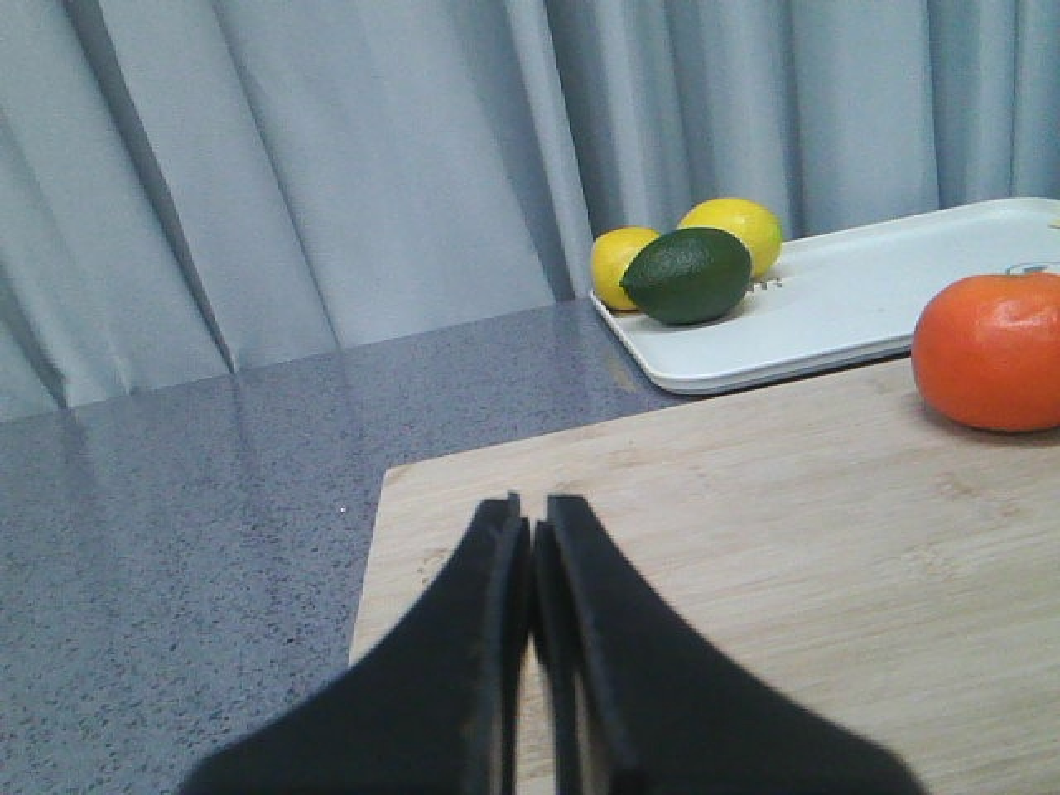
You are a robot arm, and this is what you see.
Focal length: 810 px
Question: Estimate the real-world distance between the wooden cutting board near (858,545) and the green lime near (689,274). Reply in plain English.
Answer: The distance from the wooden cutting board near (858,545) to the green lime near (689,274) is 0.288 m.

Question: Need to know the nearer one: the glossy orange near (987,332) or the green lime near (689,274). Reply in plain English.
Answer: Measured from the camera, the closer of the glossy orange near (987,332) and the green lime near (689,274) is the glossy orange.

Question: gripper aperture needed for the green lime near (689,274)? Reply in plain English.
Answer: To grasp the green lime near (689,274), the gripper must open about 0.082 m.

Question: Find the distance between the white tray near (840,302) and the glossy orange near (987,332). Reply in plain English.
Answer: Taking depth into account, the white tray near (840,302) and the glossy orange near (987,332) are 0.250 m apart.

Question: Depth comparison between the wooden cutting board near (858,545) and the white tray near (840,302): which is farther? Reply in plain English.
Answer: When the wooden cutting board near (858,545) and the white tray near (840,302) are compared by camera distance, the farther is the white tray.

